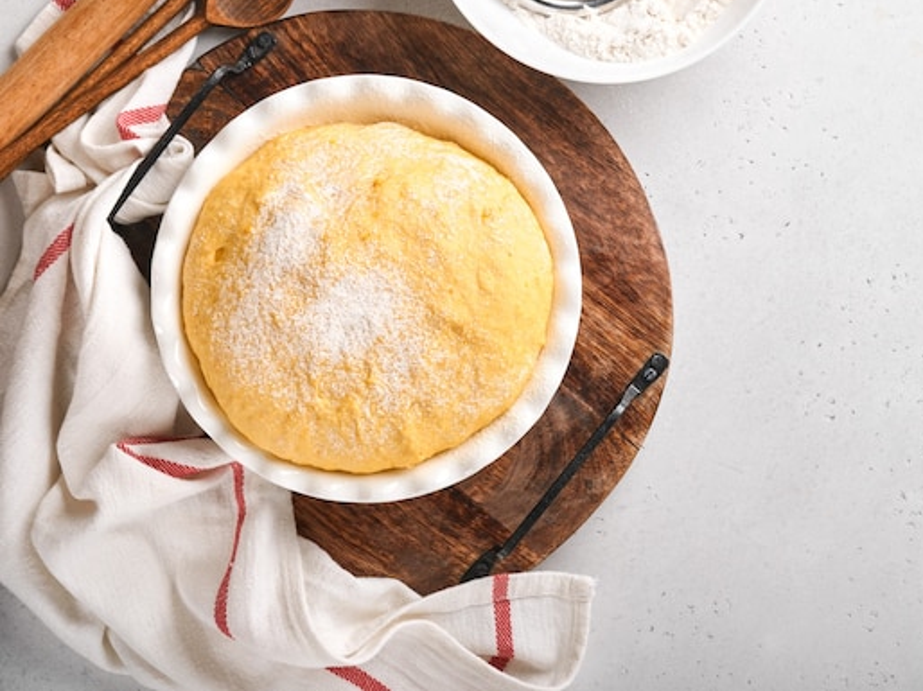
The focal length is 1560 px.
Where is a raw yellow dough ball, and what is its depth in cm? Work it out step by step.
Location: (363, 295)
Endpoints: (184, 309), (550, 284)
Apparent size = √((550 - 184)² + (309 - 284)²) = 367 px
Physical size ≈ 22.6 cm
Distance = focal length × physical size / apparent size = 1560 × 22.6 / 367 = 96.1 cm
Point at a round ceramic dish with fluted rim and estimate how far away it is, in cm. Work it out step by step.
Location: (430, 122)
Endpoints: (343, 76), (397, 499)
Apparent size = √((397 - 343)² + (499 - 76)²) = 426 px
Physical size ≈ 27.0 cm
Distance = focal length × physical size / apparent size = 1560 × 27.0 / 426 = 98.9 cm
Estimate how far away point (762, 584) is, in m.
1.135
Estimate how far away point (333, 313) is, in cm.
95.1
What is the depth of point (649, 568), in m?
1.131
